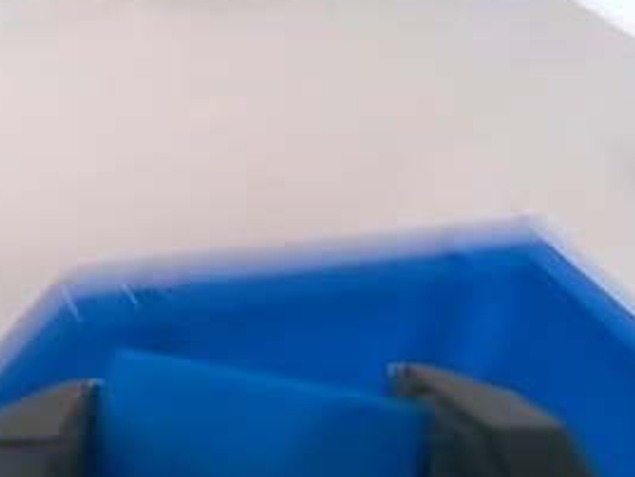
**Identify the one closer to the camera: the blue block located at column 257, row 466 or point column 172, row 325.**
blue block located at column 257, row 466

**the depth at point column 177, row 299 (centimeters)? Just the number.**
21.9

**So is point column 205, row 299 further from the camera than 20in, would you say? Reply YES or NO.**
NO

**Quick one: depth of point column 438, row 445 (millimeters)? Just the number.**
87

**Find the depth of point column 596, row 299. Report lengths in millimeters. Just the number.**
277

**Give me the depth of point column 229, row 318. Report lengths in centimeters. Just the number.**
23.0

